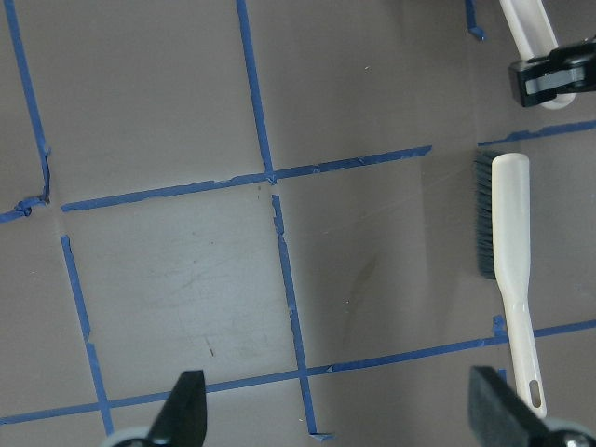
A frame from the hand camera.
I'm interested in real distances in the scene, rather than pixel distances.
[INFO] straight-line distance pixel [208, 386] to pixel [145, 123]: 312 millimetres.
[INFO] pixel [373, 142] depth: 483 millimetres.
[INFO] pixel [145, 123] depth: 471 millimetres.
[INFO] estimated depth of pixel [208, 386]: 516 millimetres.
